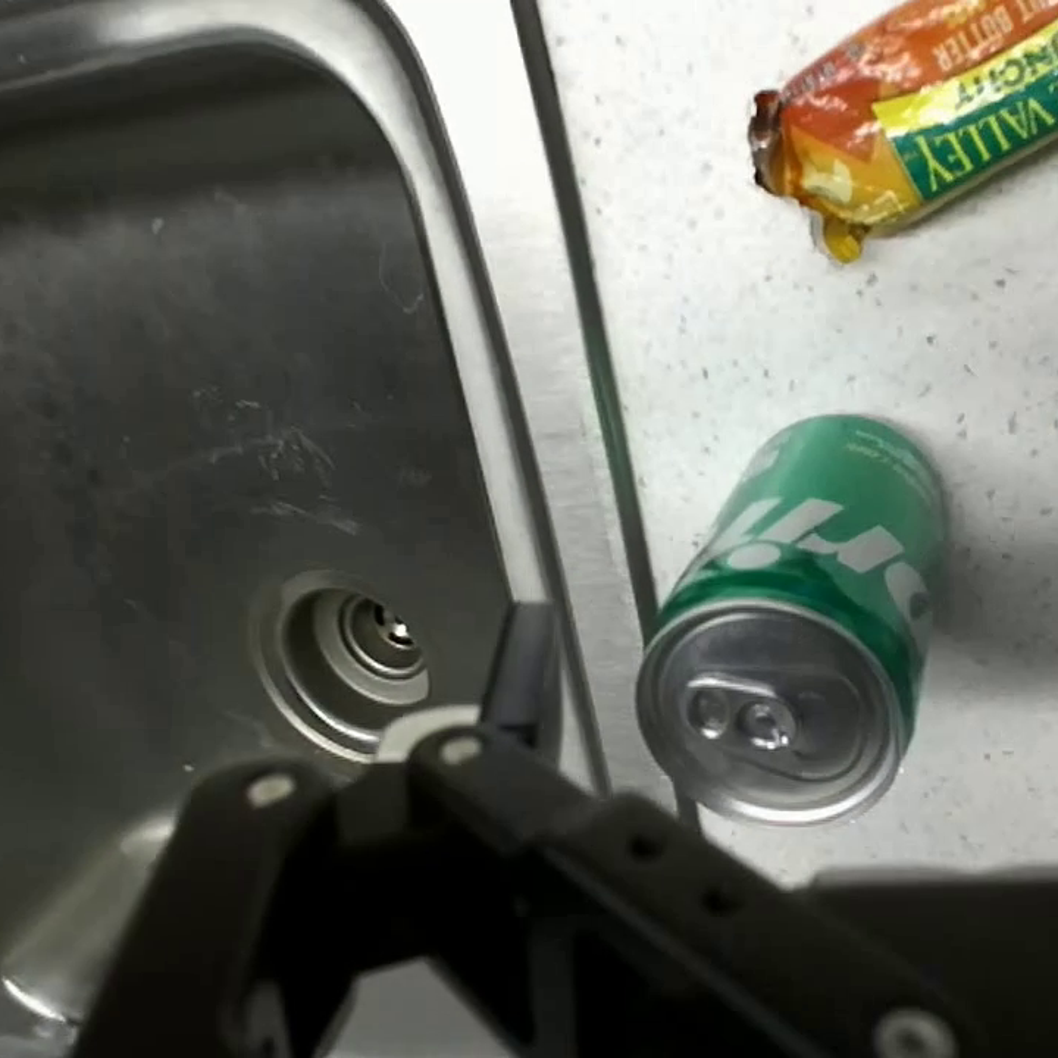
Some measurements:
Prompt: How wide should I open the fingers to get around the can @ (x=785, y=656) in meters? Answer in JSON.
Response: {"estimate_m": 0.053}

